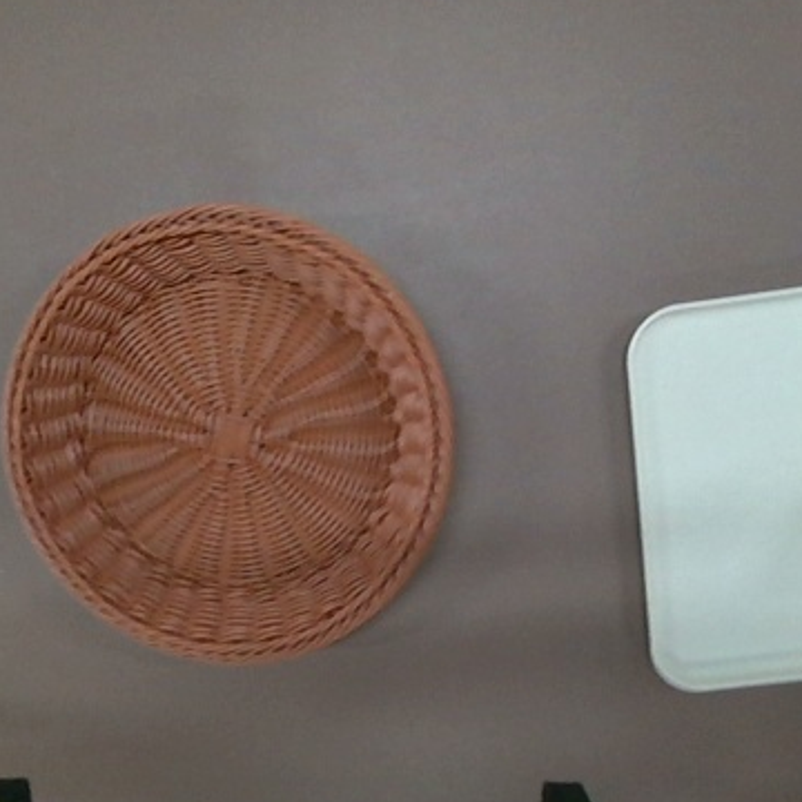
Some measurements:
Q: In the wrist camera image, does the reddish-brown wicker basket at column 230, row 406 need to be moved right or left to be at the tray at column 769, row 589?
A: Right.
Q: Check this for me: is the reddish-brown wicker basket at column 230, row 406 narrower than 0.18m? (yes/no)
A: No.
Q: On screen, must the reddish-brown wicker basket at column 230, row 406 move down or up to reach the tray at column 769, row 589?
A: Down.
